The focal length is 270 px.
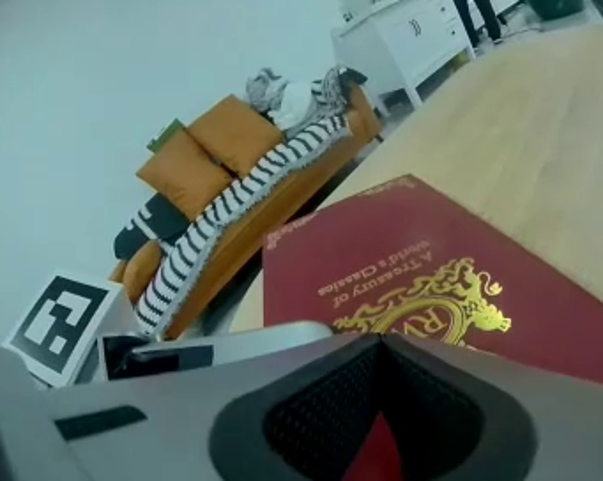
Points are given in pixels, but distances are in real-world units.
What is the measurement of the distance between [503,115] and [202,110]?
175.5 centimetres

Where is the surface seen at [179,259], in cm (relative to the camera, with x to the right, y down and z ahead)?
(-56.5, 9.2, 127.3)

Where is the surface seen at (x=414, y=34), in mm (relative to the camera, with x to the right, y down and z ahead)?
(716, -1462, 1440)

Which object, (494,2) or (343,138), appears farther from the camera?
(494,2)

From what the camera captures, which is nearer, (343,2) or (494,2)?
(343,2)

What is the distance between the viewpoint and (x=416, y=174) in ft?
1.14

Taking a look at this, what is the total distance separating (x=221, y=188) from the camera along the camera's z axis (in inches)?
59.66

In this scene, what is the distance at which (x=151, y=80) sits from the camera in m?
1.48

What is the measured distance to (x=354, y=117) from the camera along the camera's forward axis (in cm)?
127.0

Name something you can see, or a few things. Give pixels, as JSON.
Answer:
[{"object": "red cover", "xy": [476, 283]}]

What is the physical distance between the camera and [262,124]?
5.015 ft

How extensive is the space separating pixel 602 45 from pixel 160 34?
2.10m

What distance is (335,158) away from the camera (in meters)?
1.31

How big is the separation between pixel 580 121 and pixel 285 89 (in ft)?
5.05

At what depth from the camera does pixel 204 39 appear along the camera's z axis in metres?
1.48

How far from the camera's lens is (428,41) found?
1.49 meters

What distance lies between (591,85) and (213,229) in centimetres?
133.0
